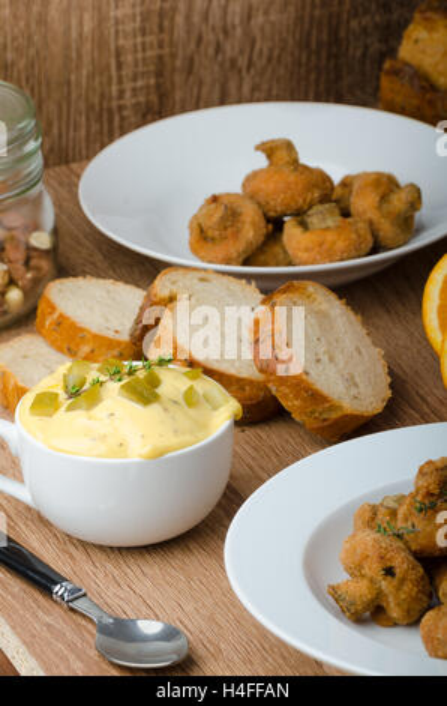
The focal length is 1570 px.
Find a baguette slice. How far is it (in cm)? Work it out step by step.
Pixel: (326, 364)
Endpoints: (284, 286), (357, 425)
Size in pixels = sqrt((357 - 284)^2 + (425 - 286)^2) = 157 px
Actual size ≈ 7.9 cm
Depth = focal length * actual size / size in pixels = 1570 * 7.9 / 157 = 79.0 cm
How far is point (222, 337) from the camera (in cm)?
82.2
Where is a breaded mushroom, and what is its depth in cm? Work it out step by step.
Pixel: (381, 580)
Endpoints: (342, 549), (423, 612)
Size in pixels = sqrt((423 - 342)^2 + (612 - 549)^2) = 103 px
Actual size ≈ 4.2 cm
Depth = focal length * actual size / size in pixels = 1570 * 4.2 / 103 = 64.0 cm
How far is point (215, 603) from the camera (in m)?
0.692
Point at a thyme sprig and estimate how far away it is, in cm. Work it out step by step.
Pixel: (120, 373)
Endpoints: (68, 391), (171, 356)
Size in pixels = sqrt((171 - 68)^2 + (391 - 356)^2) = 109 px
Actual size ≈ 4.9 cm
Depth = focal length * actual size / size in pixels = 1570 * 4.9 / 109 = 70.6 cm
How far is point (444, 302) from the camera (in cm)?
78.7
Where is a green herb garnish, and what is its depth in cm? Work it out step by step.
Pixel: (395, 531)
Endpoints: (377, 529), (417, 531)
Size in pixels = sqrt((417 - 377)^2 + (531 - 529)^2) = 40 px
Actual size ≈ 1.7 cm
Depth = focal length * actual size / size in pixels = 1570 * 1.7 / 40 = 66.7 cm
